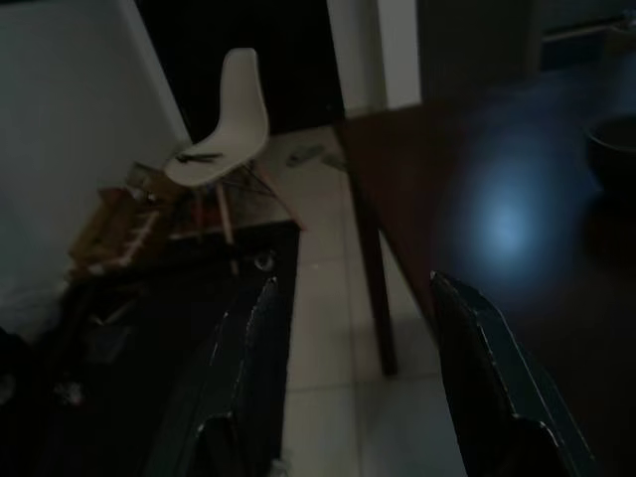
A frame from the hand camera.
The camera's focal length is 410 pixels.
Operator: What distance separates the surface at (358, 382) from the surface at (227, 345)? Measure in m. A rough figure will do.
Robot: I get 0.99 metres.
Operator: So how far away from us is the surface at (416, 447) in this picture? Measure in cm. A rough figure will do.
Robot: Roughly 85 centimetres.
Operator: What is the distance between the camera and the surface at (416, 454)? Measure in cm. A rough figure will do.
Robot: It's roughly 84 centimetres from the lens.
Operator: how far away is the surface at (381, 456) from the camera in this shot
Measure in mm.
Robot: It's about 852 millimetres away.
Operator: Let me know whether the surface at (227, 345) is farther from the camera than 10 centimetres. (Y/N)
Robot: N
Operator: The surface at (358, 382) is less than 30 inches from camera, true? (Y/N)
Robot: N
